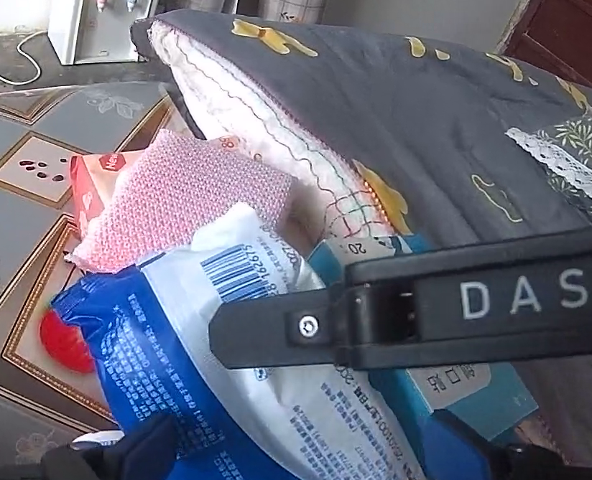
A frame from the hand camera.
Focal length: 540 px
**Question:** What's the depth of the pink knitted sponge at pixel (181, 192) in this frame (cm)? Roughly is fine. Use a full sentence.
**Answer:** The camera is separated from the pink knitted sponge at pixel (181, 192) by 25 centimetres.

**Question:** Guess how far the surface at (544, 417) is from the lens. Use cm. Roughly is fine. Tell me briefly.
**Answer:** The depth of the surface at (544, 417) is 25 centimetres.

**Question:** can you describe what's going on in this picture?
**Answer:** a blue and white plastic packet with a barcode lies in the middle, with a pink textured item behind it and a teal box to its right. dark grey fabric with yellow patterns covers much of the right side, and a patterned tile-like surface is on the left. a black bar with white letters cuts across the front of the view.

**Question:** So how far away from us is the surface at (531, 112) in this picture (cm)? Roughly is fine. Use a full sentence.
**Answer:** In this image, the depth of the surface at (531, 112) is roughly 63 centimetres.

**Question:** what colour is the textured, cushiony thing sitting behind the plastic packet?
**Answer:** it's pink.

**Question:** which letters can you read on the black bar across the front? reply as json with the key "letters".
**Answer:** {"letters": "DAS"}

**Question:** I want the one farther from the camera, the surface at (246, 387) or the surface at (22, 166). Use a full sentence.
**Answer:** Of the pair the surface at (246, 387) and the surface at (22, 166), the one farther out is the surface at (22, 166).

